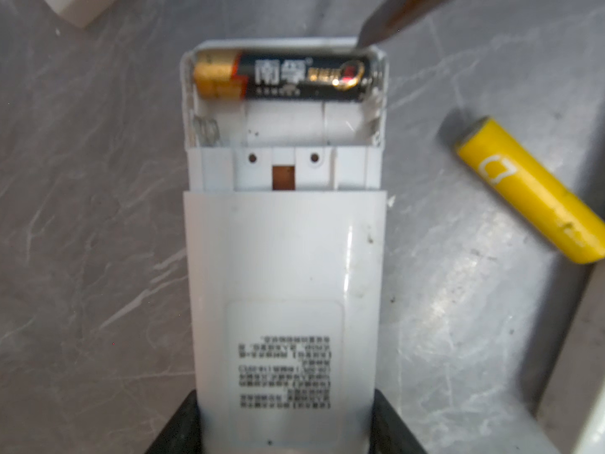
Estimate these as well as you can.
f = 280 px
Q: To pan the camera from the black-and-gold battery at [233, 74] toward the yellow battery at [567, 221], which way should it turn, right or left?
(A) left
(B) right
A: (B) right
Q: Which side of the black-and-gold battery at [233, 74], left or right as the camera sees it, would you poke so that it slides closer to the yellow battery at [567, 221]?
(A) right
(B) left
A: (B) left
